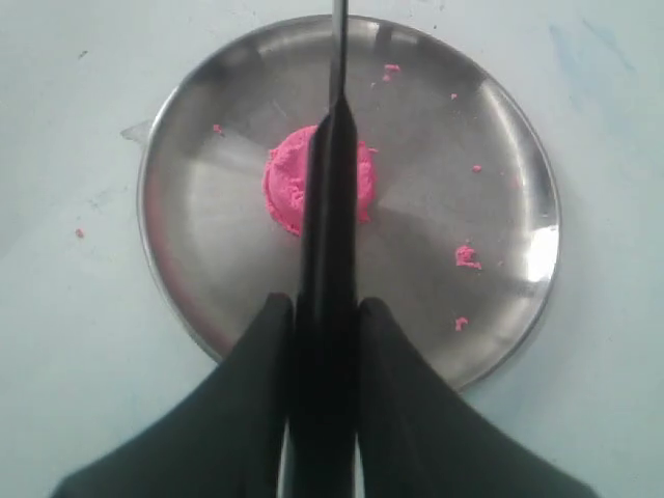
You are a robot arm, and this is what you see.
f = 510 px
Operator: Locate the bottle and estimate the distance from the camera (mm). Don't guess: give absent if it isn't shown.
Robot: absent
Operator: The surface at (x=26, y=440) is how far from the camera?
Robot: 270 mm
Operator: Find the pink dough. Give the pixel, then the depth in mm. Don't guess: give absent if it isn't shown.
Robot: (x=282, y=187), 321 mm
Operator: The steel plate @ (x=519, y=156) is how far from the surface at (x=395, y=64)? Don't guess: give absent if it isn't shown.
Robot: 110 mm
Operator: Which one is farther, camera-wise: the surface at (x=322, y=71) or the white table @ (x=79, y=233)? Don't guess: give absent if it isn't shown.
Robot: The surface at (x=322, y=71)
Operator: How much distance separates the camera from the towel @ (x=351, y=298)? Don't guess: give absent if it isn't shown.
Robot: absent
